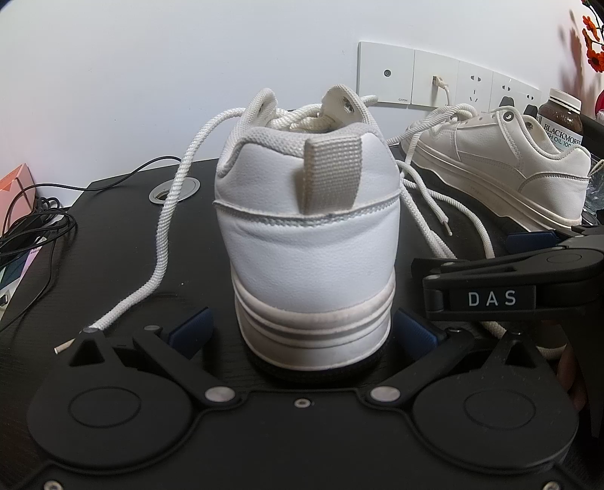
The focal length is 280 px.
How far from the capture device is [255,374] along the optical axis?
13.5 centimetres

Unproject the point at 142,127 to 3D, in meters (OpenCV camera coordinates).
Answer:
(-0.233, -0.170, 0.341)

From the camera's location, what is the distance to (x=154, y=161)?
34.7cm

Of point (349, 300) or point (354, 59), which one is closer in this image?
point (349, 300)

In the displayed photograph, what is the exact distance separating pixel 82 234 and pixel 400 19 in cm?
51.6

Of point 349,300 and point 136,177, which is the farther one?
point 136,177

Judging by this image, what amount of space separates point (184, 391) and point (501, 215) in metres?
0.308

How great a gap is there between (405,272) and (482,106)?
433mm

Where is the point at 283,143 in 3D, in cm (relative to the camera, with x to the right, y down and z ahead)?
(-0.5, -2.6, 7.2)

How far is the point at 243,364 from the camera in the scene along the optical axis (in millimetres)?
140

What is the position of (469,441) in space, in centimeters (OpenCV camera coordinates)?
(3.3, 3.9, 3.8)

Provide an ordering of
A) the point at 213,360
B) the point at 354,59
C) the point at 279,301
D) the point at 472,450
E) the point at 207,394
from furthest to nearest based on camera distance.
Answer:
the point at 354,59, the point at 213,360, the point at 279,301, the point at 207,394, the point at 472,450

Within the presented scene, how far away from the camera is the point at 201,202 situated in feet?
0.918

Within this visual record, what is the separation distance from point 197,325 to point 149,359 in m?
0.044

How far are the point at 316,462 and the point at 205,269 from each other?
0.178 meters

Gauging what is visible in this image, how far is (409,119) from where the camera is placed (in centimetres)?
41.0

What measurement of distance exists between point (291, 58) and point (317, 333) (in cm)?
36.7

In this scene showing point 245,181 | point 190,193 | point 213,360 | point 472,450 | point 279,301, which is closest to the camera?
point 472,450

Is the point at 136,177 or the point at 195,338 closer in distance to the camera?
the point at 195,338

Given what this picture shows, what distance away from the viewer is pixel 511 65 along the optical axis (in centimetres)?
35.3

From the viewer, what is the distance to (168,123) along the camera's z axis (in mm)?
348

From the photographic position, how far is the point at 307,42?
1.043 ft

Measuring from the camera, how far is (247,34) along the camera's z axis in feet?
0.974
